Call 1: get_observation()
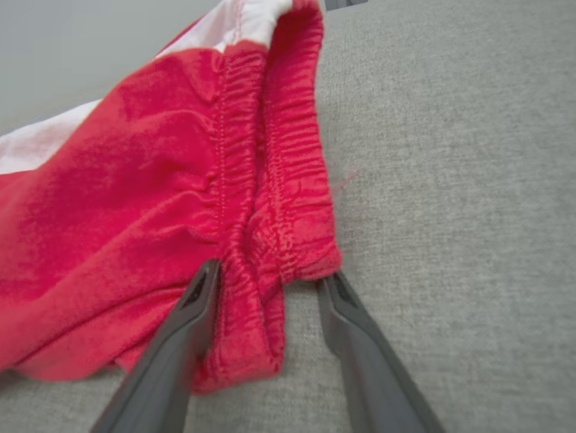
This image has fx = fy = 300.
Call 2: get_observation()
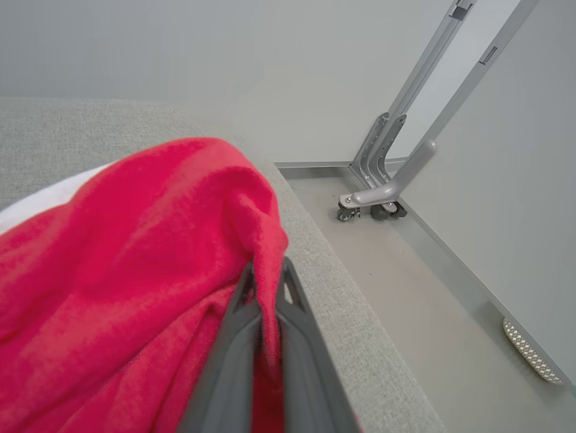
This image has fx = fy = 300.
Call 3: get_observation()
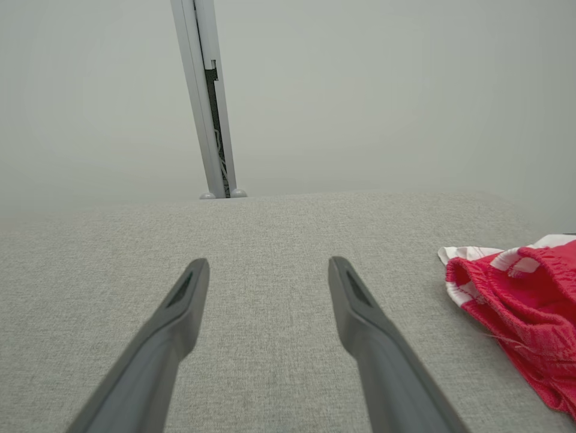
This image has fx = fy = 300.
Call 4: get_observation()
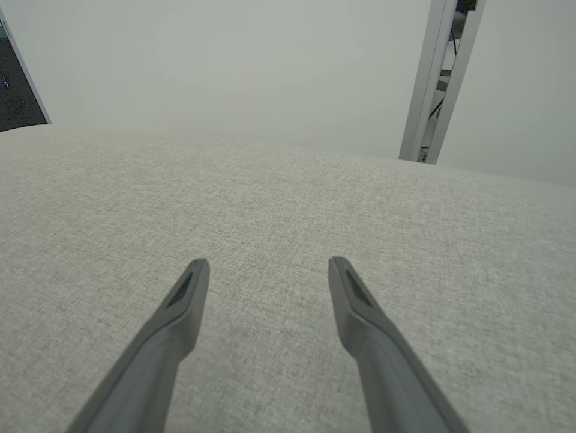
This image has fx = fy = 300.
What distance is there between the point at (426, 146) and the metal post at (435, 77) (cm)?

About 11.4cm

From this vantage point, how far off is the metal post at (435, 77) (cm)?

About 49.3cm

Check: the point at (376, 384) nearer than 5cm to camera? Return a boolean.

False

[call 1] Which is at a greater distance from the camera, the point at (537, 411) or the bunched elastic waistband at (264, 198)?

The bunched elastic waistband at (264, 198)

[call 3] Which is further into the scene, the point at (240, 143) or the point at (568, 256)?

The point at (240, 143)

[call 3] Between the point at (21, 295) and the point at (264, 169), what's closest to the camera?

The point at (21, 295)

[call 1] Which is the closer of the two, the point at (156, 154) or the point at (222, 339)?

The point at (222, 339)

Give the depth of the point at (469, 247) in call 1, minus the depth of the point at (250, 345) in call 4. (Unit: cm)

-2.1cm

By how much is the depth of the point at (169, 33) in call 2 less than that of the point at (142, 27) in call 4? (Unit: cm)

12.5cm

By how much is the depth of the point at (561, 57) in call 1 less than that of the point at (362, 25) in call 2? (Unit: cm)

44.7cm

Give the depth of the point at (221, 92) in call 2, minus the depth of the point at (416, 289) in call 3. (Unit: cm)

33.2cm

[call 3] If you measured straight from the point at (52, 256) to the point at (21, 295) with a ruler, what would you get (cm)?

About 5.7cm

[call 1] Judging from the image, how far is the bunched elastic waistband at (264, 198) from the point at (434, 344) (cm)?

About 6.6cm

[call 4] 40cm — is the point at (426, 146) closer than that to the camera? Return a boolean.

False

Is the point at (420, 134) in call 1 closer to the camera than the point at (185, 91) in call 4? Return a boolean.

True

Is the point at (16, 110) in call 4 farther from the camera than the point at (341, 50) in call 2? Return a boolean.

True

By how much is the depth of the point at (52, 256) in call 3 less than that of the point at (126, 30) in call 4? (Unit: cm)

33.7cm

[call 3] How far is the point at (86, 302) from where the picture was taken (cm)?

About 21.6cm

